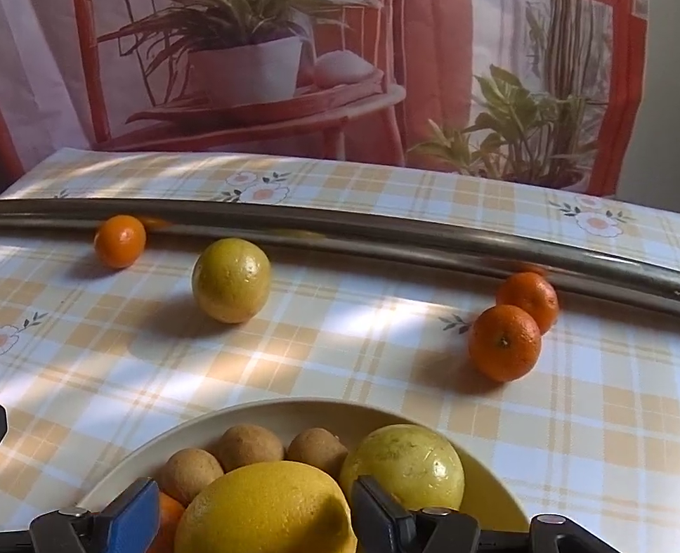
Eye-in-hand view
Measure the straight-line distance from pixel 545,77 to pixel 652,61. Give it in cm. 26.9 centimeters
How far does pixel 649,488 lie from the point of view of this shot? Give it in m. 0.206 meters
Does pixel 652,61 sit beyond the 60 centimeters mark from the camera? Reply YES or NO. YES
